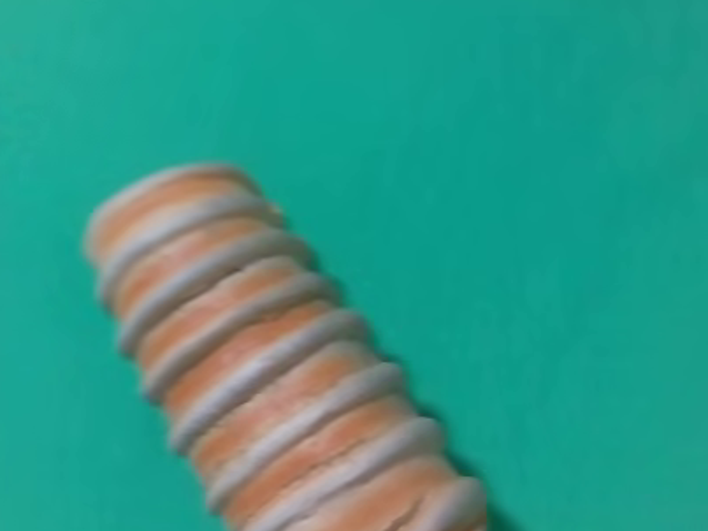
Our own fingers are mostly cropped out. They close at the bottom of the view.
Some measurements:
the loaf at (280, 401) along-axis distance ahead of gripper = 14.0 cm.
